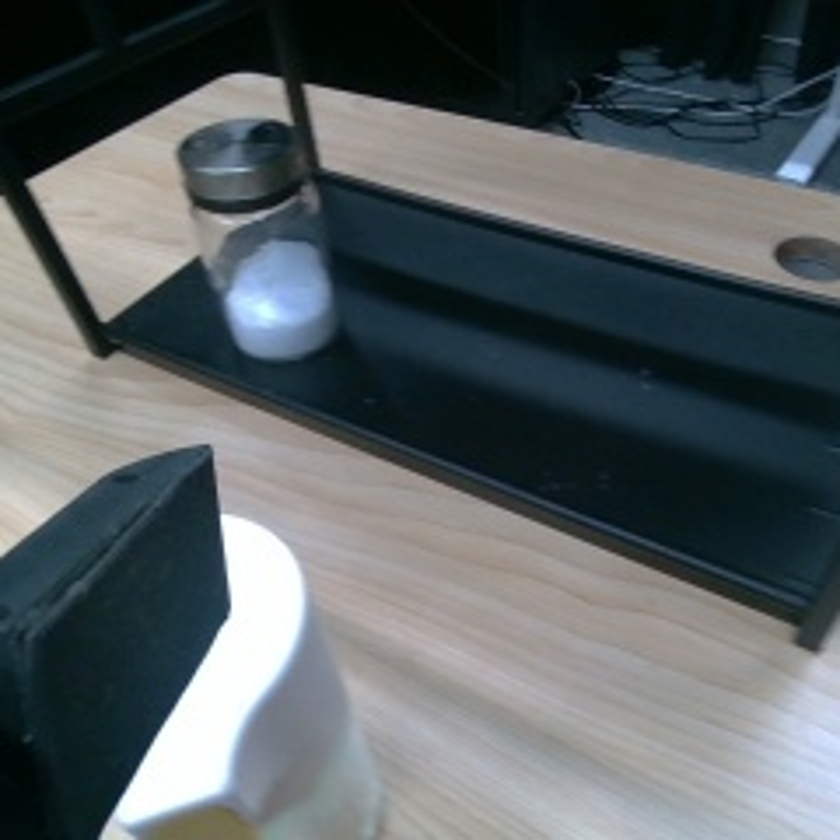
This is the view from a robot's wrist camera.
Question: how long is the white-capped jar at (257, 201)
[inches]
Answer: 4.5

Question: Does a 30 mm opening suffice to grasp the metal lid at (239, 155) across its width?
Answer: No.

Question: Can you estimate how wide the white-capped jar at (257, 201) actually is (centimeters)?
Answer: 5.7

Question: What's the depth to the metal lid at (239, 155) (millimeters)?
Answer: 330

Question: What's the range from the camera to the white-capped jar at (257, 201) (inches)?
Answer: 13.1

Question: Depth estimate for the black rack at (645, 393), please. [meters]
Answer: 0.371

